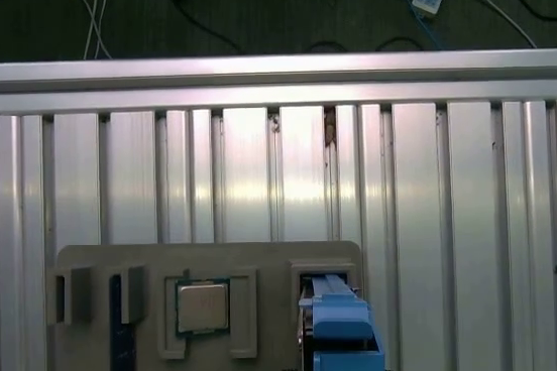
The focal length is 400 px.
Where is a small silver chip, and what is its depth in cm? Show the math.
Pixel: (202, 301)
Edge pixels: (178, 308), (227, 308)
Apparent size = 227 − 178 = 49 px
Real size ≈ 3.2 cm
Depth = focal length × real size ÷ apparent size = 400 × 3.2 ÷ 49 = 26.1 cm
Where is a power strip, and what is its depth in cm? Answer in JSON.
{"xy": [430, 6], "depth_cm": 112.5}
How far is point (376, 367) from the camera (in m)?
0.115
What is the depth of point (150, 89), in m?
0.283
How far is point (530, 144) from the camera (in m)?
0.286
